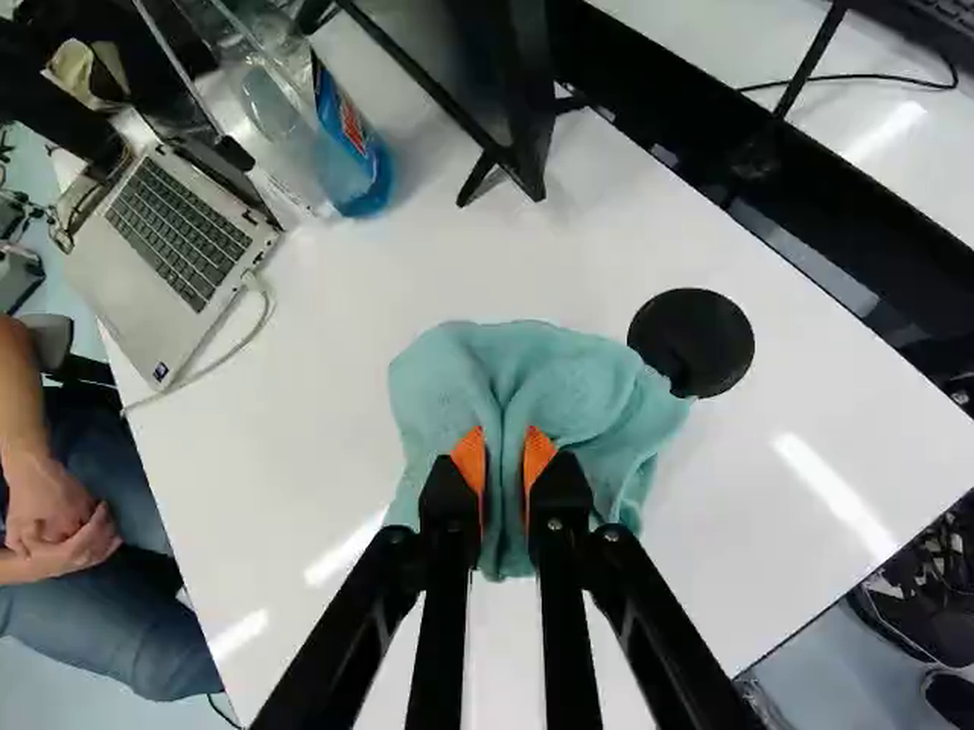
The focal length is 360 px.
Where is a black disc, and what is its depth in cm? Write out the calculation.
Position in the image: (691, 335)
Edges: (657, 297), (735, 382)
Span in the image = sqrt((735 - 657)**2 + (382 - 297)**2) = 115 px
Physical span ~ 8.6 cm
Distance = focal length * physical span / span in the image = 360 * 8.6 / 115 = 26.9 cm
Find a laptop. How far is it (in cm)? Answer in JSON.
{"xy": [163, 254], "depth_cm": 42.8}
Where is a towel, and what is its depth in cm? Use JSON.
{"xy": [506, 379], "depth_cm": 19.7}
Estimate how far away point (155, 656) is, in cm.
59.6
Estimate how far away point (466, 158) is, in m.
0.36
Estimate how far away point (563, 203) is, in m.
0.33
